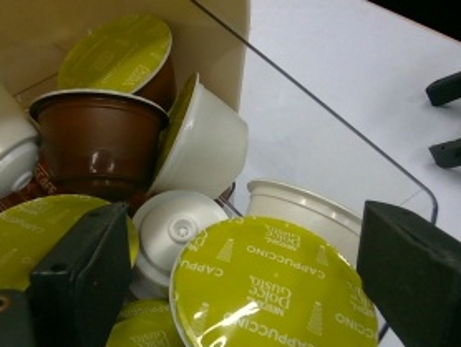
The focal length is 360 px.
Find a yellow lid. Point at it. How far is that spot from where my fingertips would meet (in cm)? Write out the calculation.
Where the fingertips would meet: at (246, 223), depth ≈ 11.4 cm
Yellow lid: at (276, 314), depth ≈ 8.4 cm
Ahead = object depth - fingertip depth = 8.4 - 11.4 = -3.0 cm
Right of the fingertips ≈ 0.5 cm
Down from the fingertips ≈ 1.9 cm
Straight-line distance = sqrt(ahead^2 + right^2 + down^2) = sqrt((-3.0)^2 + 0.5^2 + 1.9^2) = 3.6 cm
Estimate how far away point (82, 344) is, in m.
0.066
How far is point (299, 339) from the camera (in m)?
0.081
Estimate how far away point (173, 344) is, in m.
0.105
